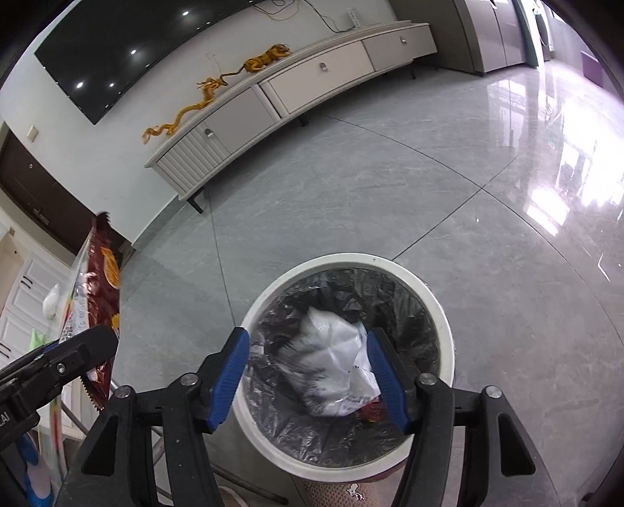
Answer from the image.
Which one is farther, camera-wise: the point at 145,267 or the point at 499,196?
The point at 145,267.
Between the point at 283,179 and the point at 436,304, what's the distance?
86.0 cm.
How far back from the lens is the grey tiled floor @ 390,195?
63.7 cm.
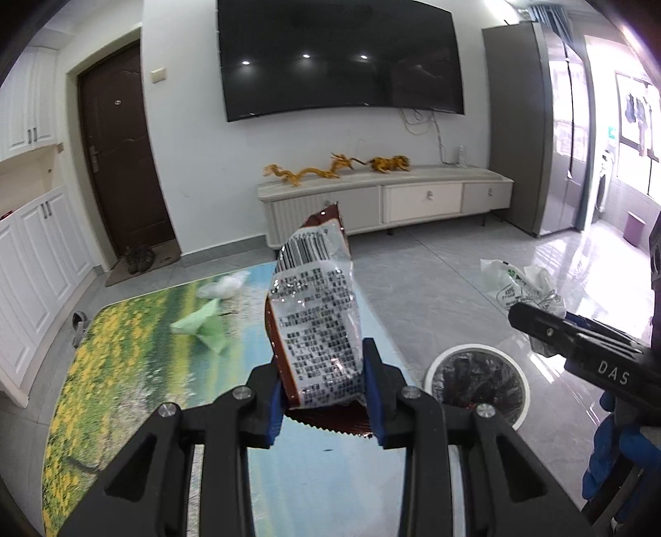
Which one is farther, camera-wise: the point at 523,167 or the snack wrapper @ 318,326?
The point at 523,167.
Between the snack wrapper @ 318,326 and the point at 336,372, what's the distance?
2.0 cm.
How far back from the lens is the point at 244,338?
33.3 cm.
